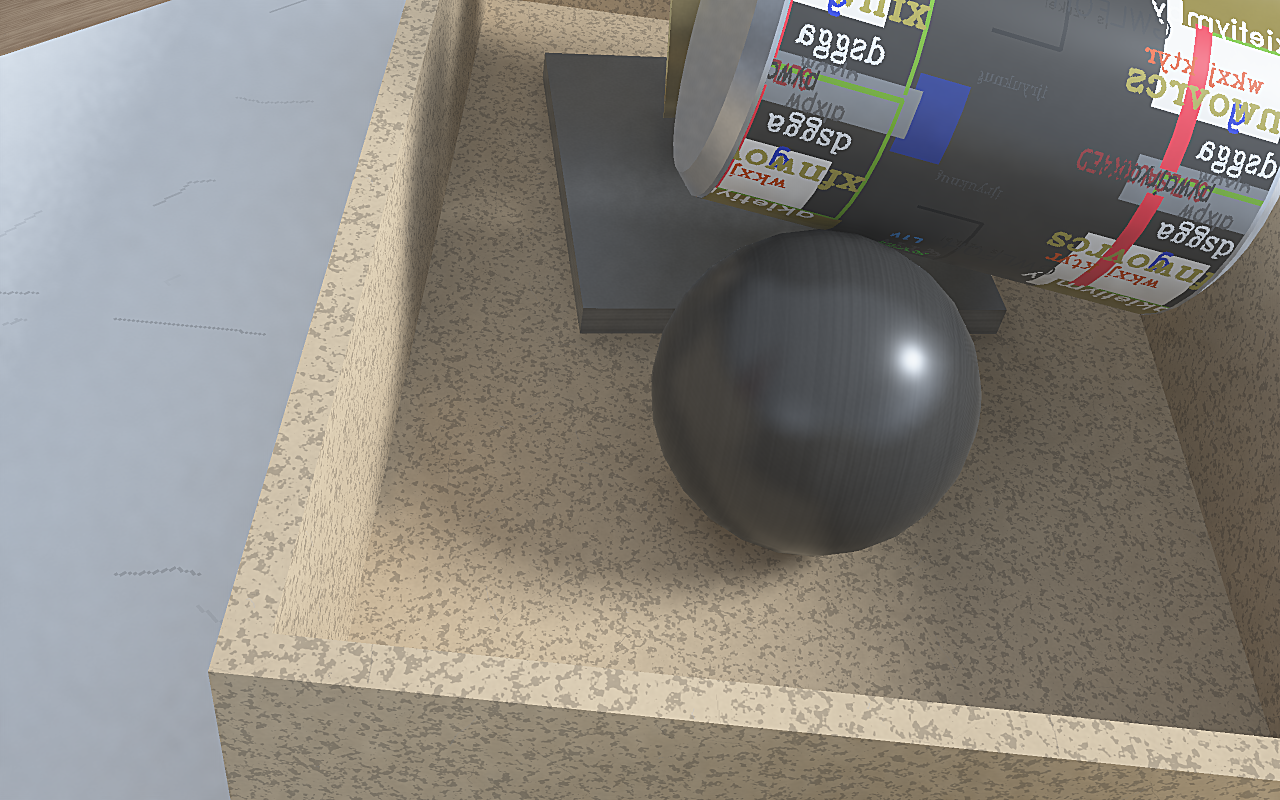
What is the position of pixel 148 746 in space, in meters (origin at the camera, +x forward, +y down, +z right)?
(0.252, 0.063, -0.089)

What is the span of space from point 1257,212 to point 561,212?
0.565 feet

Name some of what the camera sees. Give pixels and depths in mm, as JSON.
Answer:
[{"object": "ball", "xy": [816, 393], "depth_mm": 252}]

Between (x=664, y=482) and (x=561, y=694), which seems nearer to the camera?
(x=561, y=694)

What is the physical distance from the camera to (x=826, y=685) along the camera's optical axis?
27.7 centimetres

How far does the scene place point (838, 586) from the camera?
0.29 metres

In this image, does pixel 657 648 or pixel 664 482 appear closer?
pixel 657 648

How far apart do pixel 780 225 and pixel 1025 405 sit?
0.08m

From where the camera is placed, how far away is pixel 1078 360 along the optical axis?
35.3 centimetres

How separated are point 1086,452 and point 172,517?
0.683 feet

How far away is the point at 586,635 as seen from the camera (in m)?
0.28

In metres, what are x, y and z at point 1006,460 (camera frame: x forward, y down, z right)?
(0.326, 0.014, 0.086)

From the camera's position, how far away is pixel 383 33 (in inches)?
16.49

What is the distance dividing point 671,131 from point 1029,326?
0.11m

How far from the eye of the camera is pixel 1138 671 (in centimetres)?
28.9

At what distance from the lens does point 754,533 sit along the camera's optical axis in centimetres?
27.2

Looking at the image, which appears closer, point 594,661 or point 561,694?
point 561,694

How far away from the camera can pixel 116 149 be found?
36.6cm
